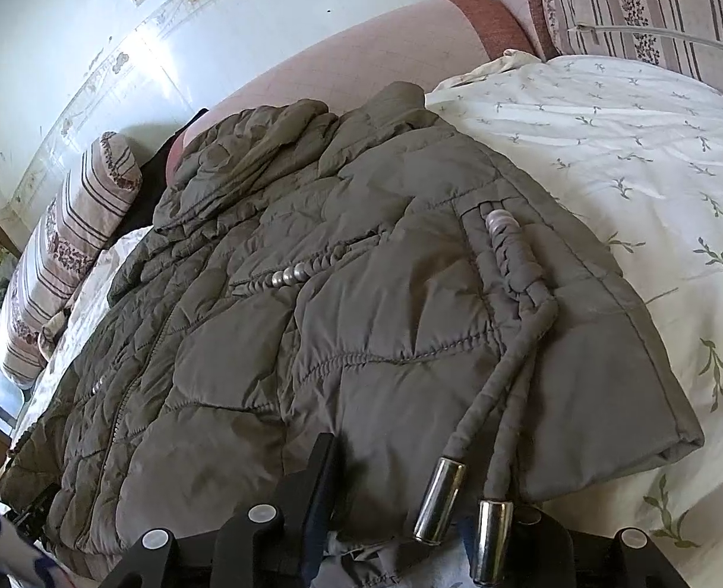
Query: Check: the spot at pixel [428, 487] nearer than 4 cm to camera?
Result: No.
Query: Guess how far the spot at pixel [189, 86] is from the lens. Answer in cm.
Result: 83.1
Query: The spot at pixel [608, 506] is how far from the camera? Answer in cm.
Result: 7.3
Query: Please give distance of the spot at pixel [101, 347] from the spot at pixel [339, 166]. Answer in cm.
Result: 34.6
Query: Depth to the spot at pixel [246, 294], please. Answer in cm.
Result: 23.9
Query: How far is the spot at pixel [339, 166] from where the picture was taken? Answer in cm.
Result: 35.7
